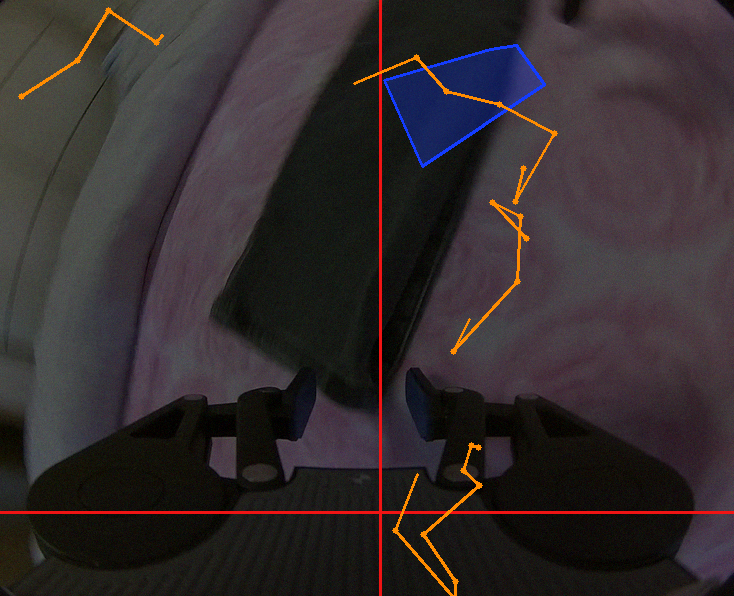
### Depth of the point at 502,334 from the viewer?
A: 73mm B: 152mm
B: 152mm

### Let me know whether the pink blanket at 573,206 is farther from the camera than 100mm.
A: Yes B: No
A: Yes

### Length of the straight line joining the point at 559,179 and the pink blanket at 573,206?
19mm

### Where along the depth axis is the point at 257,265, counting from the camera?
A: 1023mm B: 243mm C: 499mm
B: 243mm

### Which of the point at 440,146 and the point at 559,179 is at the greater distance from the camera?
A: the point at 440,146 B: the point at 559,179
A: the point at 440,146

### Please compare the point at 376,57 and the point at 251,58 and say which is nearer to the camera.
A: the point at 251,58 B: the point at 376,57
B: the point at 376,57

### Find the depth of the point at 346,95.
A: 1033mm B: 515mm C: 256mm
C: 256mm

